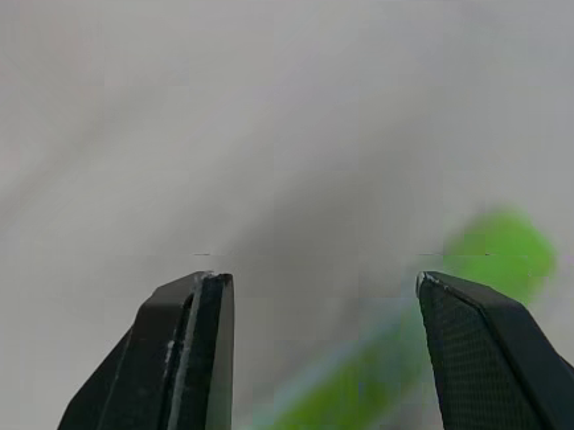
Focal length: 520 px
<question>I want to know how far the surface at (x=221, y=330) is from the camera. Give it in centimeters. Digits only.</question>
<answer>7.6</answer>
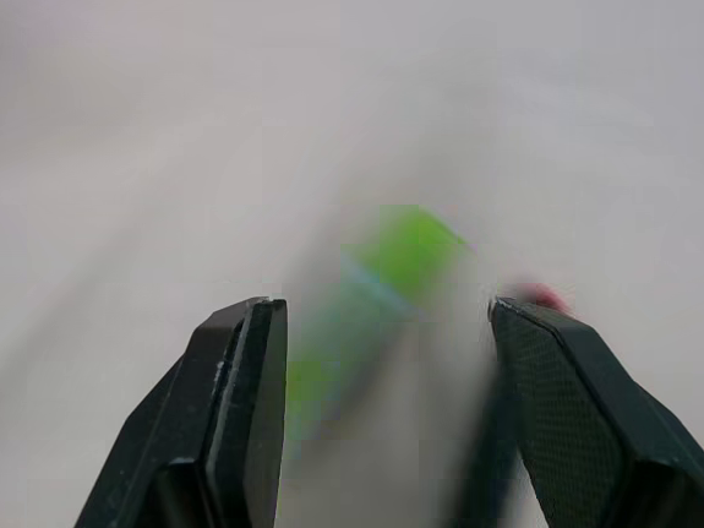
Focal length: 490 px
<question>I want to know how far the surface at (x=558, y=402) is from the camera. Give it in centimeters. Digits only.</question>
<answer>7.3</answer>
